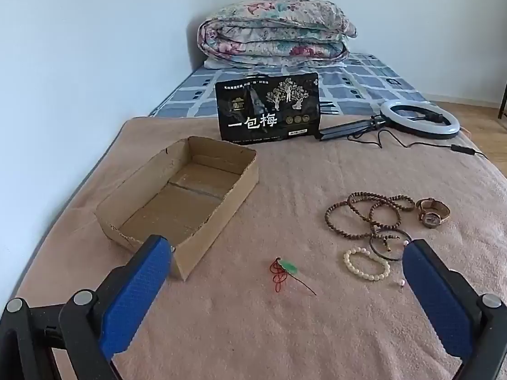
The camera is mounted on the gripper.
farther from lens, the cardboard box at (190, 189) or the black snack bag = The black snack bag.
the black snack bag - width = 15.1 centimeters.
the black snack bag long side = 23.3 centimeters.
